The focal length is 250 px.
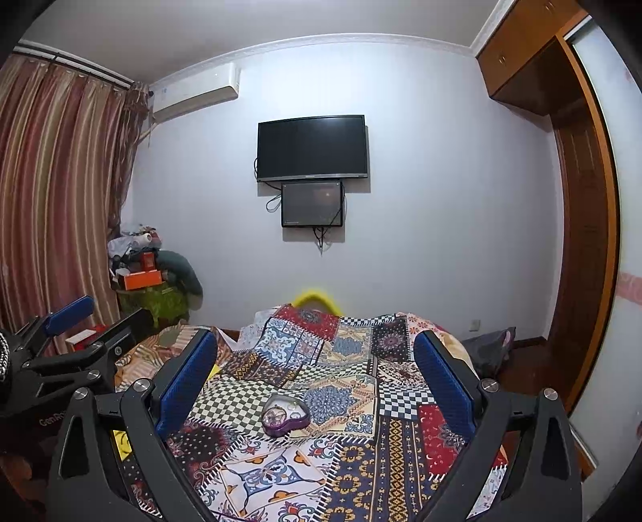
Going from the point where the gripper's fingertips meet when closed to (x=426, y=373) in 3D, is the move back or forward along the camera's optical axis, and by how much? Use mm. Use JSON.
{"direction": "back", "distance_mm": 22}

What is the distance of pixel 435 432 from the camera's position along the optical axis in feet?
1.151

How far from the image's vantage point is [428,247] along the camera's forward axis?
1.540 metres

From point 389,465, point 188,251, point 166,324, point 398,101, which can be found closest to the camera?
point 389,465

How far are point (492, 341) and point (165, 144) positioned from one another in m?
3.032

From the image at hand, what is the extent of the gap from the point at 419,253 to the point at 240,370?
135.1cm

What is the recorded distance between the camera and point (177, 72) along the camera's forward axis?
1537 mm

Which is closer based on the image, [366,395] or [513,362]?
[366,395]

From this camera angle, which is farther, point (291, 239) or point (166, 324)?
point (291, 239)

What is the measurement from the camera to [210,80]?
1428 millimetres

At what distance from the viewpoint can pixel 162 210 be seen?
181.1cm

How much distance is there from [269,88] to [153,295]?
5.711 ft

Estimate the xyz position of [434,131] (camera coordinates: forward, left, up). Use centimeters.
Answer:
(140.0, -85.3, 93.2)

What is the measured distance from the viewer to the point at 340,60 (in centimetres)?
140.3

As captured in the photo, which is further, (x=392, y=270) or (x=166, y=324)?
(x=392, y=270)

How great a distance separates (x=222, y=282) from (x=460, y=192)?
1.865 m

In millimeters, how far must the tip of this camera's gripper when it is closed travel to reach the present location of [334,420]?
408

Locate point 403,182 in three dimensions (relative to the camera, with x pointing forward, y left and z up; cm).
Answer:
(150.2, -59.8, 54.7)

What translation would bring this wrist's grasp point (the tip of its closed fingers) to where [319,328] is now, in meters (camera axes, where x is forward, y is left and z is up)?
(0.834, -0.026, -0.212)

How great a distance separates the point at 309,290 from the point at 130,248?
4.657ft

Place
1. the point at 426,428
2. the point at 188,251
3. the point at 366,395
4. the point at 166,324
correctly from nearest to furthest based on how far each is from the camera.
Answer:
the point at 426,428 → the point at 366,395 → the point at 166,324 → the point at 188,251

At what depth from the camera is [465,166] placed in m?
1.402

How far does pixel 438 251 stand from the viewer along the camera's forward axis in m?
1.532

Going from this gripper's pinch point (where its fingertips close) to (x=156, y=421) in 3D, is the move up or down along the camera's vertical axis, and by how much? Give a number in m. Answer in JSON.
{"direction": "down", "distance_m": 0.021}

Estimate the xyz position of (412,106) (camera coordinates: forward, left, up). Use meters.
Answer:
(1.393, -0.710, 1.126)

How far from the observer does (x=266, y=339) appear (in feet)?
2.597

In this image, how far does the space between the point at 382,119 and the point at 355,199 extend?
0.620m
